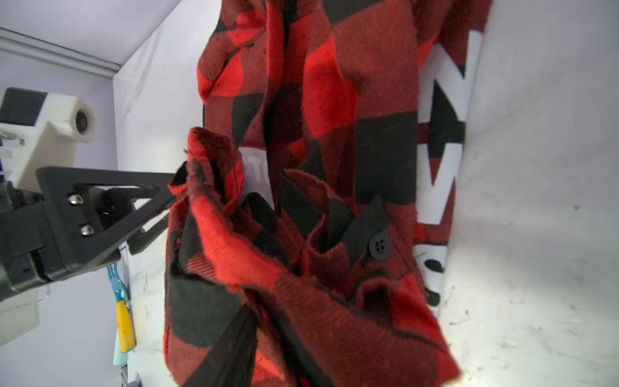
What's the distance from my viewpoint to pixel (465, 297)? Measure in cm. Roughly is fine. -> around 11 centimeters
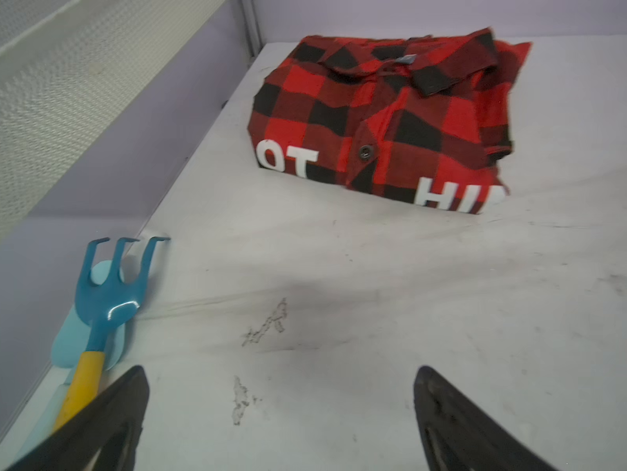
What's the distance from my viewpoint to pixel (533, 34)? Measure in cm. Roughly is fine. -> around 38 centimeters
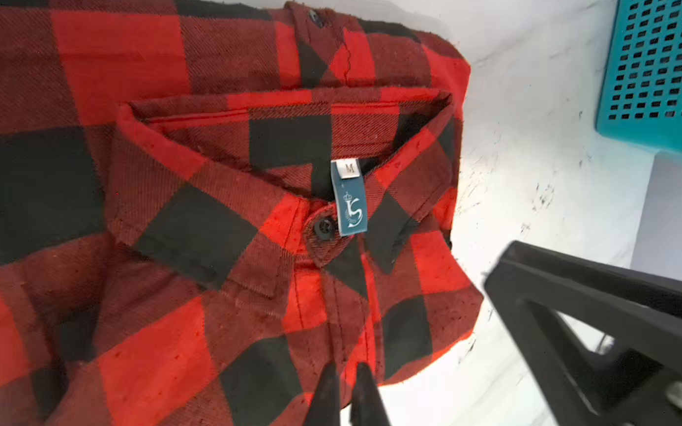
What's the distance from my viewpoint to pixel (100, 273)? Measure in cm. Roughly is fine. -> around 14 centimeters
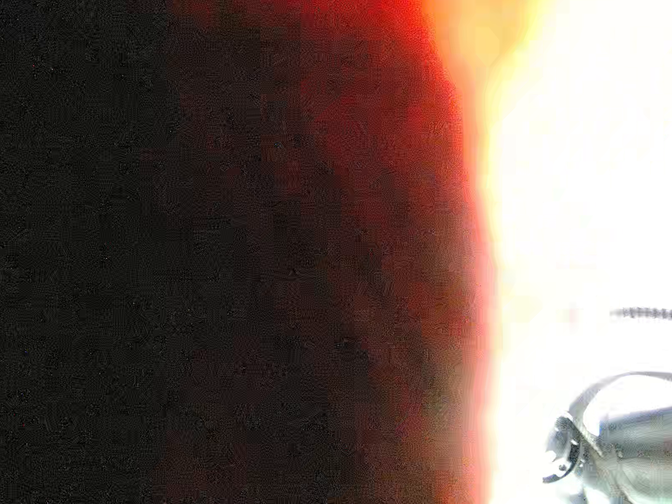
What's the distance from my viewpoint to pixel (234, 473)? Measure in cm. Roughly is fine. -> around 4 centimeters
